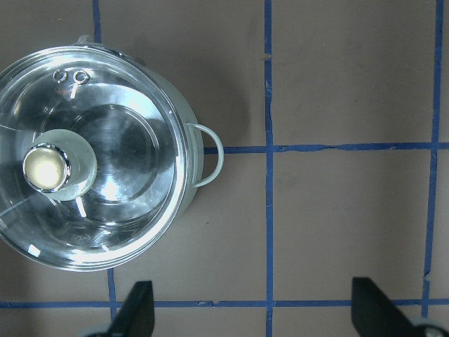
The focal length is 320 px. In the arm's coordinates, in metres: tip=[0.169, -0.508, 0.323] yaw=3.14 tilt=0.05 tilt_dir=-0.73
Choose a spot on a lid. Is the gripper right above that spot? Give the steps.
Lid: pixel (133, 210)
Going straight down, the gripper lands at: (244, 195)
Offset right in the picture ~ -0.137 m
Offset up in the picture ~ -0.004 m
Picture right, in the arm's axes = (cos(yaw), sin(yaw)) = (cos(3.14), sin(3.14)) = (-1.000, 0.002)
Picture up, in the arm's axes = (-sin(yaw), cos(yaw)) = (-0.002, -1.000)
Move = offset right * picture right + offset up * picture up = -0.137 * (-1.000, 0.002) + (-0.004) * (-0.002, -1.000) = (0.137, 0.004) m
Goal = tip + move = (0.169, -0.508) + (0.137, 0.004) = (0.306, -0.504) m
Distance to move = sqrt(0.137**2 + 0.004**2) = 0.137 m
Lined up (within 0.02 m)? 0.137 >= 0.02, so no
